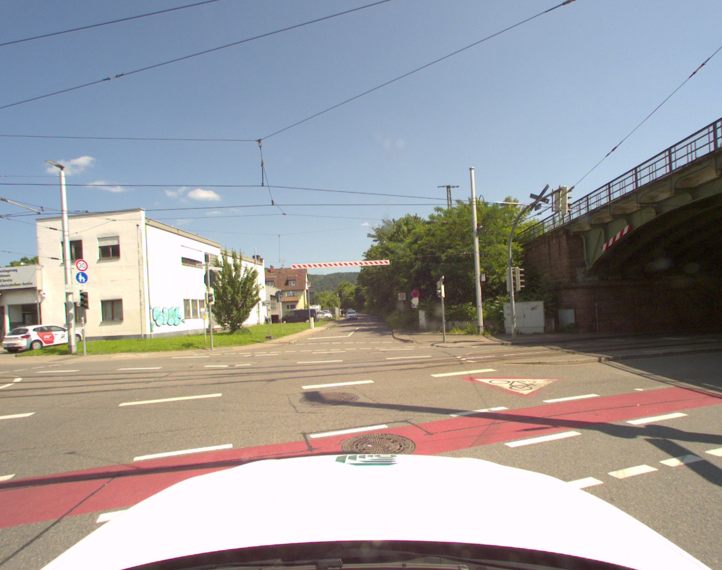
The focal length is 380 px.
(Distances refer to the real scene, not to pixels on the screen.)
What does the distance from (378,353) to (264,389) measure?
284 inches

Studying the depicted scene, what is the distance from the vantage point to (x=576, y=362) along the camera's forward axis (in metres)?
9.47

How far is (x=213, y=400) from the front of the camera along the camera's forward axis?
259 inches

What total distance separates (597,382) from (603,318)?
1504 cm

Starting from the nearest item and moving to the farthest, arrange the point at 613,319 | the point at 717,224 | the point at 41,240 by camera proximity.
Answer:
the point at 717,224 < the point at 613,319 < the point at 41,240

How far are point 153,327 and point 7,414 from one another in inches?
839

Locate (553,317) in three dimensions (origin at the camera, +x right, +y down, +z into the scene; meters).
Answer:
(10.44, 1.79, 20.29)

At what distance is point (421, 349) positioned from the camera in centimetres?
1540

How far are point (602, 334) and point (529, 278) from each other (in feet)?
21.8

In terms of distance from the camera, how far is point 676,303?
69.6 feet

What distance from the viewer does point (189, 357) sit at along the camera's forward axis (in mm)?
16015

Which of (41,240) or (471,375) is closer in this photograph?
(471,375)

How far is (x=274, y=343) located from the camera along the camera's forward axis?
21.5 m

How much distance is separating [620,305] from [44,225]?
121 ft

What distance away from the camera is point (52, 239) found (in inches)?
1040

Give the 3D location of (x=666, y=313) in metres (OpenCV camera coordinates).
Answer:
(17.04, 1.65, 20.92)

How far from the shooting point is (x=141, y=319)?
25.1 meters

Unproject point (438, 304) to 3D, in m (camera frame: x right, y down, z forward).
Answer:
(5.00, 1.32, 24.15)

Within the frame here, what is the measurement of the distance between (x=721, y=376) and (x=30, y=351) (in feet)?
92.4

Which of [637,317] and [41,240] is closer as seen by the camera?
[637,317]

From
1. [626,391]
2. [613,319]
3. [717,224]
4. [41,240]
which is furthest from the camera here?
[41,240]

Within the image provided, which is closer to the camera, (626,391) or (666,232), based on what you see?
(626,391)

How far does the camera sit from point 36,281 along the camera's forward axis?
2625cm
